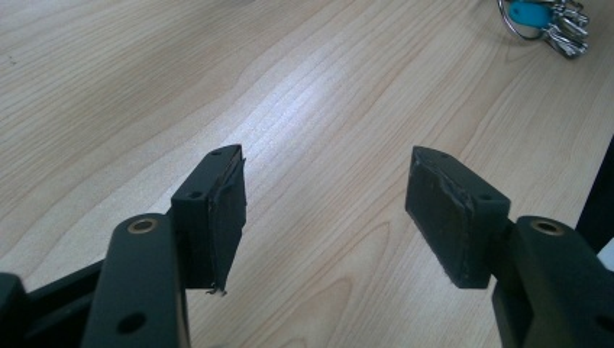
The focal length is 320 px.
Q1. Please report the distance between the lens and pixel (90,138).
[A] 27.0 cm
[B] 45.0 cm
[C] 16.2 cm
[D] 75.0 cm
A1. [C]

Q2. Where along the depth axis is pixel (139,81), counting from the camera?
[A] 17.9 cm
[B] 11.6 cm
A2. [A]

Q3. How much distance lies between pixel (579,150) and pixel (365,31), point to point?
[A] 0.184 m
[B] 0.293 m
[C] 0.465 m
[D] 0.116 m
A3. [A]

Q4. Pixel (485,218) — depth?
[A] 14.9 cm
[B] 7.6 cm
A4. [B]

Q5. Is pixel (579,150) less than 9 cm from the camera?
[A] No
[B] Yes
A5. [A]

